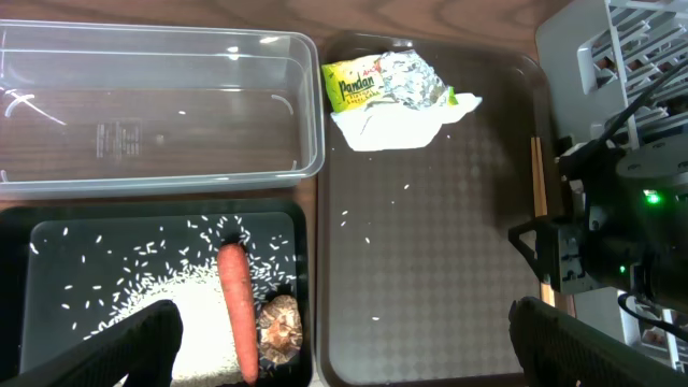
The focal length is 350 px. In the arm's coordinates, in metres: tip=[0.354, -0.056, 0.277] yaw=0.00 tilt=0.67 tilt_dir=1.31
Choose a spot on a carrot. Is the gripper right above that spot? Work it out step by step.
Carrot: at (232, 262)
Spot straight below the gripper: (289, 275)
Offset right in the picture ≈ -0.055 m
Offset up in the picture ≈ 0.013 m
Picture right, in the arm's axes = (cos(yaw), sin(yaw)) = (cos(0.00), sin(0.00)) = (1.000, 0.000)
Picture up, in the arm's axes = (-sin(yaw), cos(yaw)) = (0.000, 1.000)
Move = offset right * picture right + offset up * picture up = -0.055 * (1.000, 0.000) + 0.013 * (0.000, 1.000) = (-0.055, 0.013) m
Target = tip + move = (0.354, -0.056) + (-0.055, 0.013) = (0.299, -0.043) m
Length of the move = sqrt((-0.055)^2 + 0.013^2) = 0.057 m
Lined up (within 0.02 m)? 0.057 >= 0.02, so no
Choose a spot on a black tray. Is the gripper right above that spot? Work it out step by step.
Black tray: at (419, 286)
Spot straight below the gripper: (289, 275)
Offset right in the picture ≈ 0.144 m
Offset up in the picture ≈ -0.011 m
Picture right, in the arm's axes = (cos(yaw), sin(yaw)) = (cos(0.00), sin(0.00)) = (1.000, 0.000)
Picture up, in the arm's axes = (-sin(yaw), cos(yaw)) = (0.000, 1.000)
Move = offset right * picture right + offset up * picture up = 0.144 * (1.000, 0.000) + (-0.011) * (0.000, 1.000) = (0.144, -0.011) m
Target = tip + move = (0.354, -0.056) + (0.144, -0.011) = (0.498, -0.067) m
Length of the move = sqrt(0.144^2 + (-0.011)^2) = 0.144 m
Lined up (within 0.02 m)? 0.144 >= 0.02, so no
